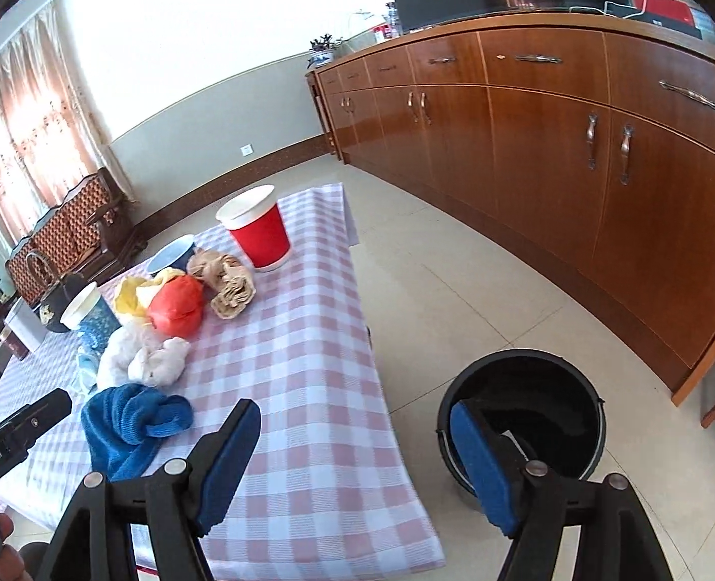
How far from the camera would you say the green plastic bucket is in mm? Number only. not in the image
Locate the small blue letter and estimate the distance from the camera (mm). no small blue letter in this image
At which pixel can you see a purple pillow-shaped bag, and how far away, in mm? no purple pillow-shaped bag visible
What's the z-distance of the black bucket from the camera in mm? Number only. 487
